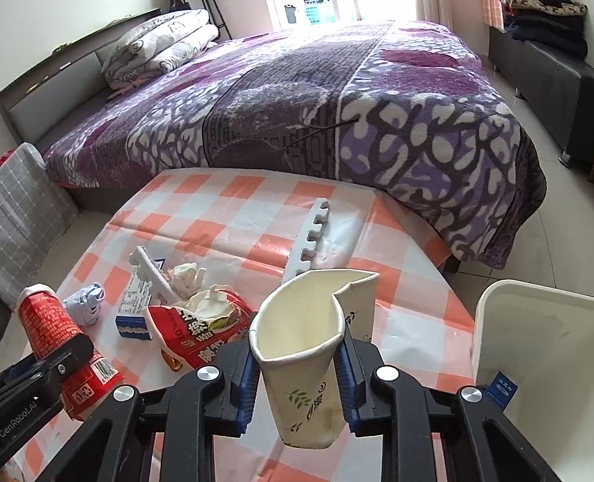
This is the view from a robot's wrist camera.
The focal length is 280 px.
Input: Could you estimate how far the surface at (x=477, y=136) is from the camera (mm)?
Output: 300 mm
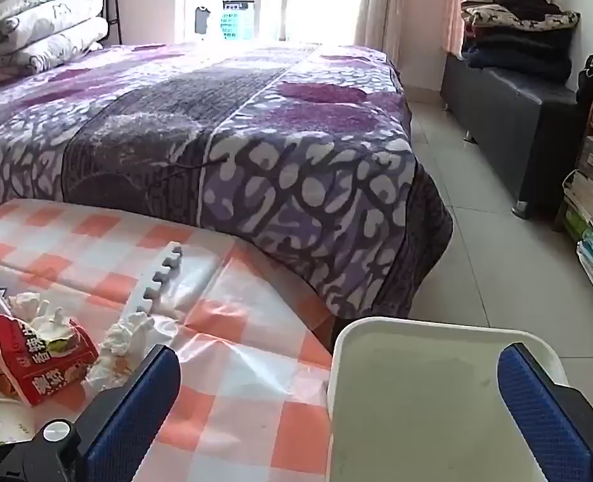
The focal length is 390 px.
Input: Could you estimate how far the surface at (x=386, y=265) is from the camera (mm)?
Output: 496 mm
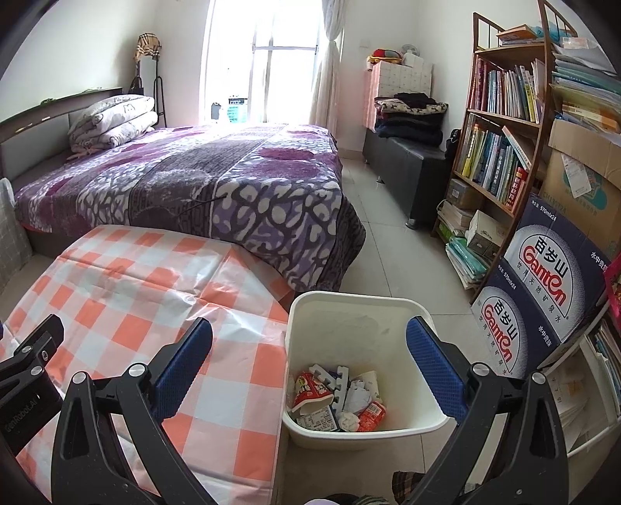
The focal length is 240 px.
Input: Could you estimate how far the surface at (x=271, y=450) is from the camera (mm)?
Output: 177 mm
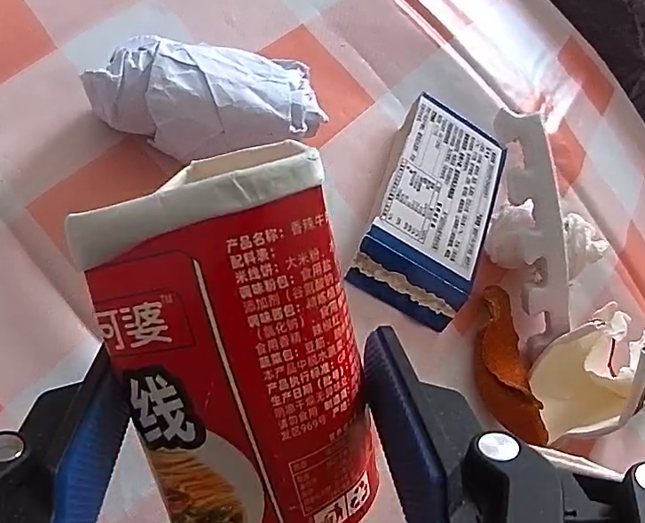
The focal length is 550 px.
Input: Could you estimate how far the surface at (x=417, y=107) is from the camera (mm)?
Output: 259 mm
